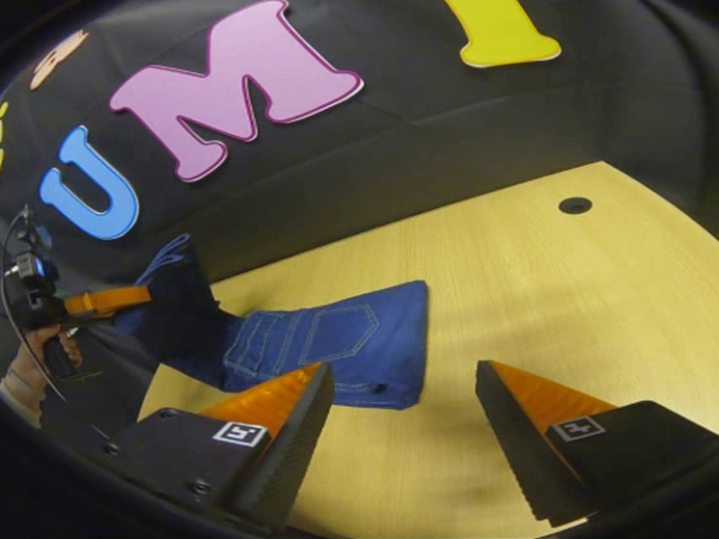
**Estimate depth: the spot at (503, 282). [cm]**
~33.5 cm

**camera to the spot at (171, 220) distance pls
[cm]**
~59.0 cm

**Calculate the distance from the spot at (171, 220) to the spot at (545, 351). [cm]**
~72.0 cm

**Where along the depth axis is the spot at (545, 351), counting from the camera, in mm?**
~239 mm

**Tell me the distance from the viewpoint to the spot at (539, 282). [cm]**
~30.2 cm

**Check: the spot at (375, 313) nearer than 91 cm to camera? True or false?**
true

